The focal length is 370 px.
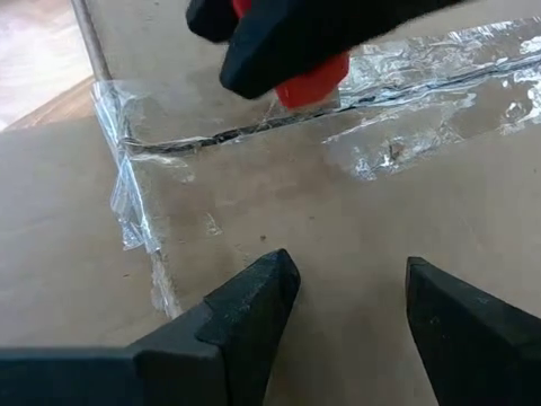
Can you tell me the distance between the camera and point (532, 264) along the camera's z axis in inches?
4.82

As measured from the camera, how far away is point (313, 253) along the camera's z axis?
0.12m

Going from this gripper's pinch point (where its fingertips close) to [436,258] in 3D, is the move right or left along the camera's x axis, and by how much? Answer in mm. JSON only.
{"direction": "right", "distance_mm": 36}

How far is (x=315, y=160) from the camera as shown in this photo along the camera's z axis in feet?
0.40

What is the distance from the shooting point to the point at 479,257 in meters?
0.12

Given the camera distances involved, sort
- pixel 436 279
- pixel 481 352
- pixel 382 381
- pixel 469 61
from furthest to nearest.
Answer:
pixel 469 61 > pixel 382 381 > pixel 436 279 > pixel 481 352

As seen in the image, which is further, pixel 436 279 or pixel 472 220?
pixel 472 220

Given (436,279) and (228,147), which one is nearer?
(436,279)

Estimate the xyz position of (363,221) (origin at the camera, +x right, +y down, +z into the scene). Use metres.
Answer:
(0.031, 0.006, 0.121)

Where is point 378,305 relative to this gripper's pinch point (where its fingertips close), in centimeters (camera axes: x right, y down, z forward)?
(1.3, 1.3, 0.6)

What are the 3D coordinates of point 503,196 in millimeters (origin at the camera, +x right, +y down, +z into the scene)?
(89, -2, 130)

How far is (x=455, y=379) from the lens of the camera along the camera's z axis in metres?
0.07

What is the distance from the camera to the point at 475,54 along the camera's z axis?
14.9 cm

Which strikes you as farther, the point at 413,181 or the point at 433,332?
the point at 413,181

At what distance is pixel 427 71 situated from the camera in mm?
142

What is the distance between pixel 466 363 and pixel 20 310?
11.7 centimetres

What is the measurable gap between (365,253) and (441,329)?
0.141ft

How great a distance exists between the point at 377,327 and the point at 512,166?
0.09 meters

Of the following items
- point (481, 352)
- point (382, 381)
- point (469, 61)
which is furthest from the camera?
point (469, 61)

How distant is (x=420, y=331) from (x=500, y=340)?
0.106 feet

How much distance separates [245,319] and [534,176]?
132 millimetres

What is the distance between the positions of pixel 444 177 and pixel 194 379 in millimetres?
115

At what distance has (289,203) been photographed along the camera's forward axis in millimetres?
119

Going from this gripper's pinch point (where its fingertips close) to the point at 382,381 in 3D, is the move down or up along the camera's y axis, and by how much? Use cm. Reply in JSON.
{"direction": "down", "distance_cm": 3.4}

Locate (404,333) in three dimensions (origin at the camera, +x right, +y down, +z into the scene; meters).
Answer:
(0.043, 0.042, 0.113)

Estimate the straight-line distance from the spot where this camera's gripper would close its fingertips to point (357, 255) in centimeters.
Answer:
1.3

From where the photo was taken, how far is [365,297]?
11.4 centimetres
